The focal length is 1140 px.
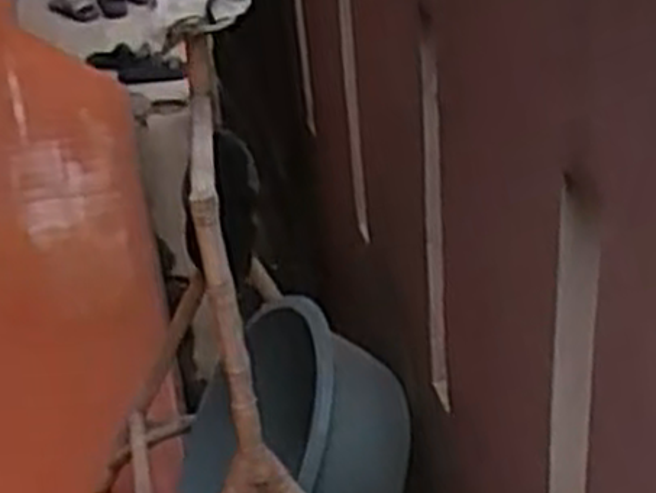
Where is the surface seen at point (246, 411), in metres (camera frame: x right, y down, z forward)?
(-0.110, 0.226, 1.563)

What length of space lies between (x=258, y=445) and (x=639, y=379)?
60.6 cm

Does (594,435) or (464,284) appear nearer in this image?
(594,435)

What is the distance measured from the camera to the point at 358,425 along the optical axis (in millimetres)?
2146

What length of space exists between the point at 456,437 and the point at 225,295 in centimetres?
57.6

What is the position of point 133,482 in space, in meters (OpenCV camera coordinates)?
(-0.399, 0.490, 2.379)

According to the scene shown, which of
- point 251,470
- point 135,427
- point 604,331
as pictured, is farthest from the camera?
point 135,427

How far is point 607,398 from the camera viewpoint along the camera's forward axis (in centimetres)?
118.4

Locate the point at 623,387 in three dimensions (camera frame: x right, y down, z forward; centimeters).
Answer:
(30.9, 14.7, 116.1)

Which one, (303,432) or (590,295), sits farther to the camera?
(303,432)

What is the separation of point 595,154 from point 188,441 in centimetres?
155.4

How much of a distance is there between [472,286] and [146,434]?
891mm

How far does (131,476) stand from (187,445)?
129 millimetres

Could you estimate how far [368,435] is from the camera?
7.041 feet

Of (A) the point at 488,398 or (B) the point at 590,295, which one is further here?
(A) the point at 488,398

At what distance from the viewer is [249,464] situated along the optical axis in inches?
62.14

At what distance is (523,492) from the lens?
180.9cm

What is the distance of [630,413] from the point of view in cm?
116.2

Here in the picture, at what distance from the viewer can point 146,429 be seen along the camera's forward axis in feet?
7.842

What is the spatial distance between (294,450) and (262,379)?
0.152 meters

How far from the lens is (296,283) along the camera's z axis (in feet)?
8.234

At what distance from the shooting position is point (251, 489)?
161.3 centimetres

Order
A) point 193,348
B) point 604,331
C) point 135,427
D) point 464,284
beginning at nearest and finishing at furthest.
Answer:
point 604,331
point 464,284
point 135,427
point 193,348
